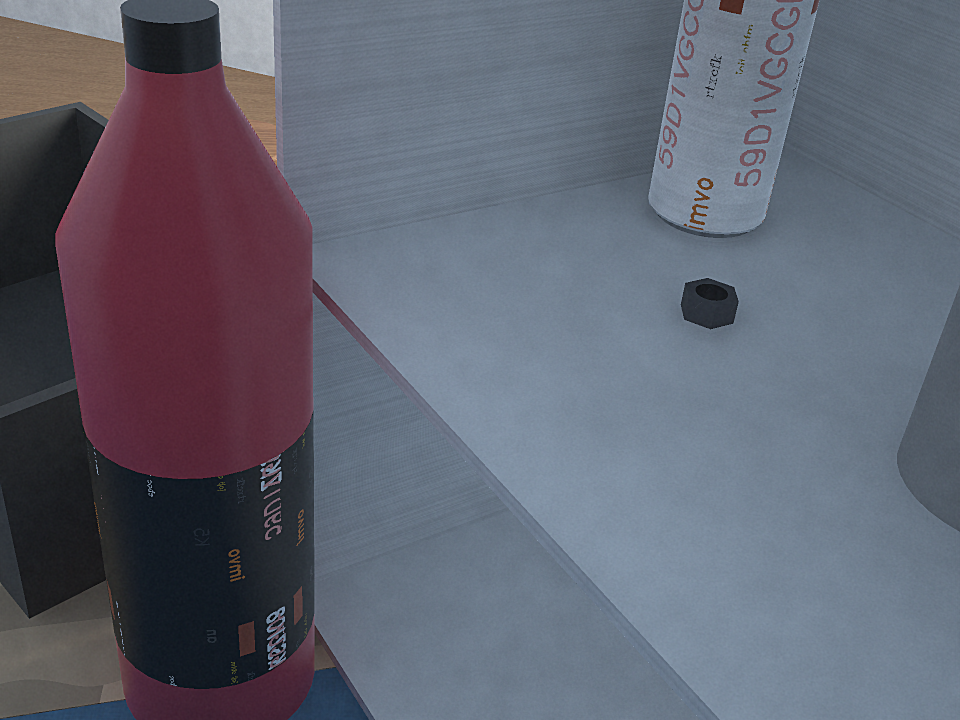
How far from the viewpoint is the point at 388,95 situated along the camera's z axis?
43.8 cm

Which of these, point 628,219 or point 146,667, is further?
point 628,219

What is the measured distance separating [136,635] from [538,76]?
0.287 meters

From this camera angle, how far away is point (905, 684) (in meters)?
0.288

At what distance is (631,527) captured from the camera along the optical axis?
0.329m

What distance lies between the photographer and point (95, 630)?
537 mm

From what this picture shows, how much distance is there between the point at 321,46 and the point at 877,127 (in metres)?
0.275

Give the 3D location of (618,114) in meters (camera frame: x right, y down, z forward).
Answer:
(0.063, -0.112, 0.510)

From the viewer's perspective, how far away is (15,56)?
3468mm

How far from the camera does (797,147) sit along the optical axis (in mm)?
575

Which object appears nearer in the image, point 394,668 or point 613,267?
point 613,267

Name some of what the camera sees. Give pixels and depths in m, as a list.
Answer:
- bottle [195, 383]: 0.378 m

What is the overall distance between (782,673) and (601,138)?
290 millimetres

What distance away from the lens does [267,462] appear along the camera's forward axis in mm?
413

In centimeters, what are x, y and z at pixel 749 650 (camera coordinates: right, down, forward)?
(7.1, 7.7, 29.3)

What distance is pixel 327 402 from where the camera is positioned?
19.91 inches

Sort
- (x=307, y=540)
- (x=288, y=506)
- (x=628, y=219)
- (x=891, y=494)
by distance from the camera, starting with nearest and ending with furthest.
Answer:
(x=891, y=494) → (x=288, y=506) → (x=307, y=540) → (x=628, y=219)

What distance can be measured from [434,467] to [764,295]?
199 millimetres
